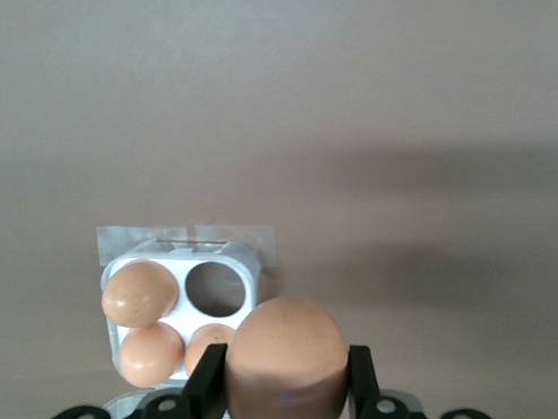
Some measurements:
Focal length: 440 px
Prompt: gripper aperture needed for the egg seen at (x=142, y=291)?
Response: 4.5 centimetres.

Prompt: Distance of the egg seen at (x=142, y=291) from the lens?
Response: 27.0 centimetres.

